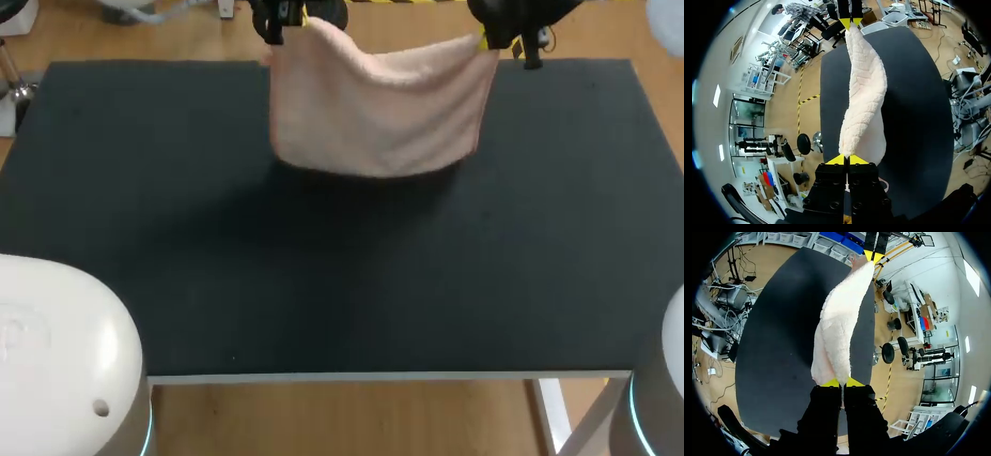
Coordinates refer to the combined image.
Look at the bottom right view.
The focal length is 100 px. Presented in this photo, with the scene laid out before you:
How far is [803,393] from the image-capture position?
0.34 m

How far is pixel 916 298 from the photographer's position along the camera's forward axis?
5.023 ft

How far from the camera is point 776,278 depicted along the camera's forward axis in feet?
1.09

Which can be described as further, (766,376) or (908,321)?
(908,321)

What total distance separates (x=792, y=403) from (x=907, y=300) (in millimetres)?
3077

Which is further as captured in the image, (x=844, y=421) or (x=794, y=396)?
(x=844, y=421)

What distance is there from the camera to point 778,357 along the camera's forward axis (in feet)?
1.04

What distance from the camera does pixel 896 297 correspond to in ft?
7.28

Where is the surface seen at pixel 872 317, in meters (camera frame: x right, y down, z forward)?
(0.189, -0.164, 0.616)

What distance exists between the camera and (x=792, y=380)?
33.2 cm

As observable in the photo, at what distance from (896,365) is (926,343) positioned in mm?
3258

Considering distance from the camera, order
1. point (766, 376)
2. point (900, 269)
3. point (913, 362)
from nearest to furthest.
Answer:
point (766, 376), point (900, 269), point (913, 362)

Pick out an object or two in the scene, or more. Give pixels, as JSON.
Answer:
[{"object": "towel", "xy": [841, 325]}]

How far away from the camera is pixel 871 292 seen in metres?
0.66

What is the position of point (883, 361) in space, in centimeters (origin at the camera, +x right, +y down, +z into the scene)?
(74.0, 33.8, 172.5)

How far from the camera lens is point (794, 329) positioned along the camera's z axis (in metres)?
0.37

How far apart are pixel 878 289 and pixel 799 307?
214.7cm

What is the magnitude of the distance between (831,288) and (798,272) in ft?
0.71
